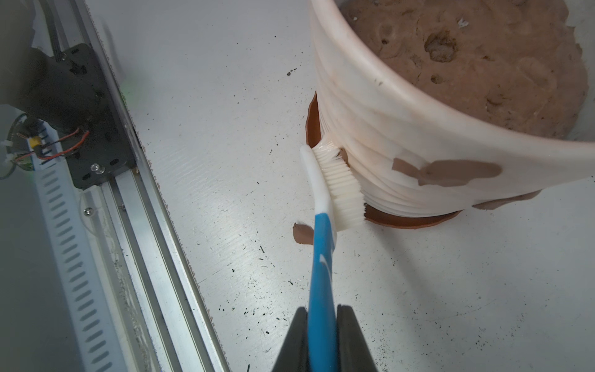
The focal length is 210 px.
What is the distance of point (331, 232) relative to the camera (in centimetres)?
10.1

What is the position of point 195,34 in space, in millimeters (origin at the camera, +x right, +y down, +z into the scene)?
(-157, -208, 295)

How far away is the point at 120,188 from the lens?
0.251 meters

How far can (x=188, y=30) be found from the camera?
296 mm

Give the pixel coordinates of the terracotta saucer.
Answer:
[408,221]

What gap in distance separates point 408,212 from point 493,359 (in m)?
0.188

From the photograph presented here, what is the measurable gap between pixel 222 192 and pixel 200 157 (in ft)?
0.169

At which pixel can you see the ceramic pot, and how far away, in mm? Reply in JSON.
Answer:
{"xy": [380, 144], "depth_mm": 95}

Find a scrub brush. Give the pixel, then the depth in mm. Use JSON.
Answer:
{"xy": [321, 257], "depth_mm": 89}

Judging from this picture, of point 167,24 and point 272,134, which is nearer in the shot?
point 272,134

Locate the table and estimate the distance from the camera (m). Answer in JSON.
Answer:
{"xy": [225, 128], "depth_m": 0.265}

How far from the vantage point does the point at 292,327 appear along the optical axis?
0.251 feet

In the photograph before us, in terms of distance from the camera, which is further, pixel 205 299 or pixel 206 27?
pixel 206 27

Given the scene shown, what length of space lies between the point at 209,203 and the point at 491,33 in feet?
0.902

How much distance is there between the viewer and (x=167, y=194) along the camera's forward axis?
249 millimetres

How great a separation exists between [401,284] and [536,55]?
0.199 meters

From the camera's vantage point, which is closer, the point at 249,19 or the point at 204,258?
the point at 204,258

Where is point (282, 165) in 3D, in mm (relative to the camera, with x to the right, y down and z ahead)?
(-28, -29, 253)

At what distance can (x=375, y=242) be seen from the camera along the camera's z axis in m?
0.232

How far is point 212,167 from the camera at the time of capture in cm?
25.4

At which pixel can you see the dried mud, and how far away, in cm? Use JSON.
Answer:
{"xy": [457, 172], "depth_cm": 8.4}

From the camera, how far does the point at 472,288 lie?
0.221m
